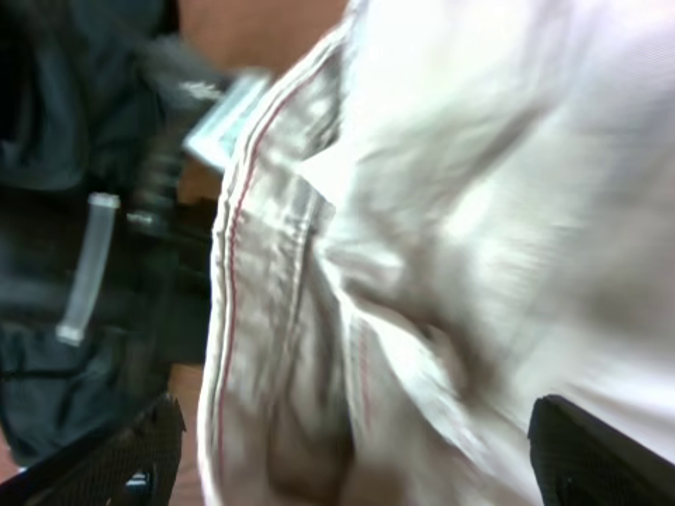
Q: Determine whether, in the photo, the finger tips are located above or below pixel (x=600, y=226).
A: Below
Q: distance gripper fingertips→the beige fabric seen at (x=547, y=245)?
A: Approximately 0.171 metres
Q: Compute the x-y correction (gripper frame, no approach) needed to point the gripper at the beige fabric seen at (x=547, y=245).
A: 0.097 metres to the right, 0.022 metres down
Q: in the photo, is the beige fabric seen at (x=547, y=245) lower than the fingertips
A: No
